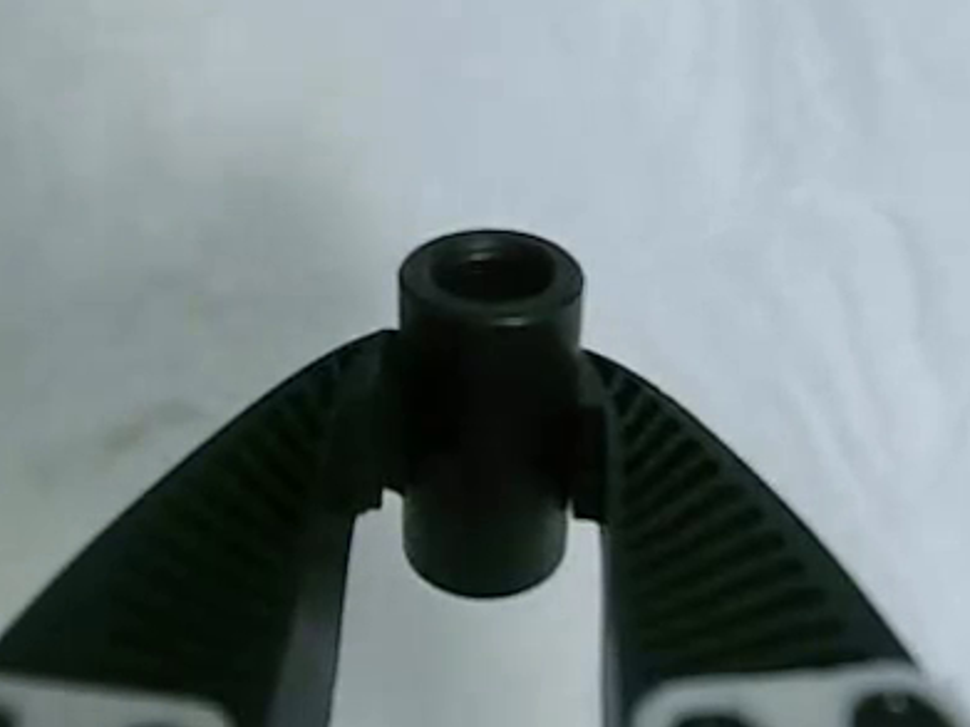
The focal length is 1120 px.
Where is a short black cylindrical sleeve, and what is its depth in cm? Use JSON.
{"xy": [489, 341], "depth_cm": 11.9}
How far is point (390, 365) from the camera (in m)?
0.13
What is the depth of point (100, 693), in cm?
7.9
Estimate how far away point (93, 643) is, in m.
0.09
